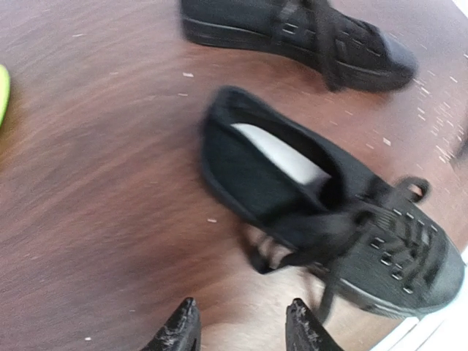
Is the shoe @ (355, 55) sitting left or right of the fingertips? right
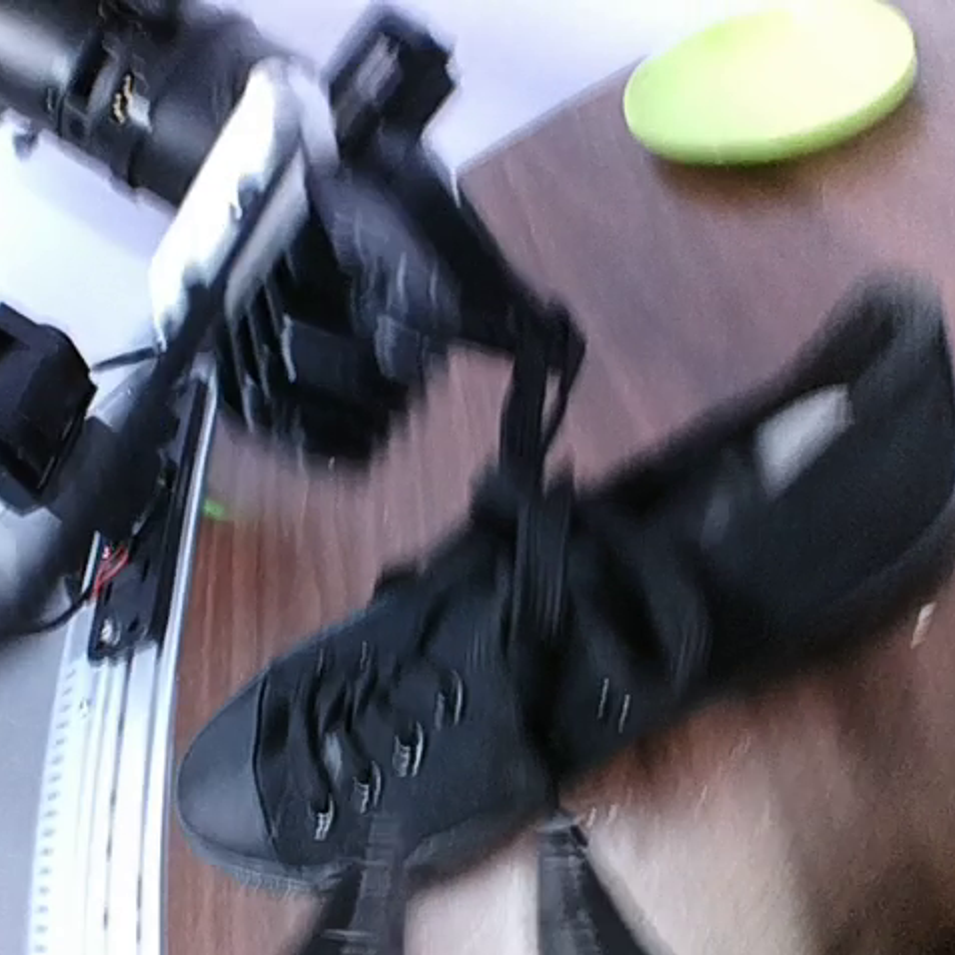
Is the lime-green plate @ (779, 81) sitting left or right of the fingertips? right
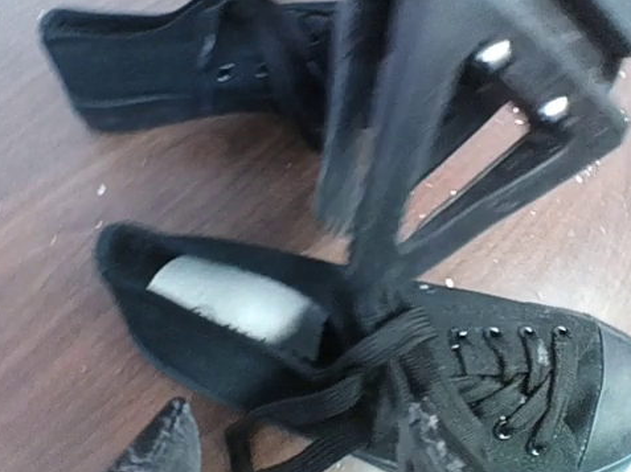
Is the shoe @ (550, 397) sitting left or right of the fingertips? right
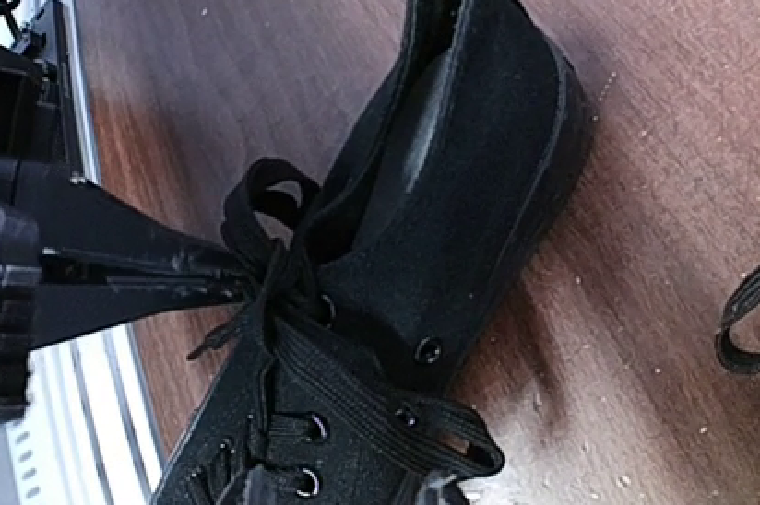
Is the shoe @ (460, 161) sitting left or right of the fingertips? right
